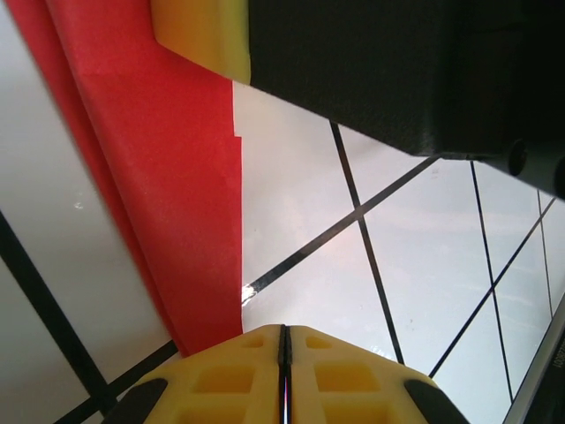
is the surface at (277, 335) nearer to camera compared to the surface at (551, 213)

Yes.

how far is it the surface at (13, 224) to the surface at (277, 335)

~6.1 cm.

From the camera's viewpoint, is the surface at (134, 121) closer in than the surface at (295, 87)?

No.

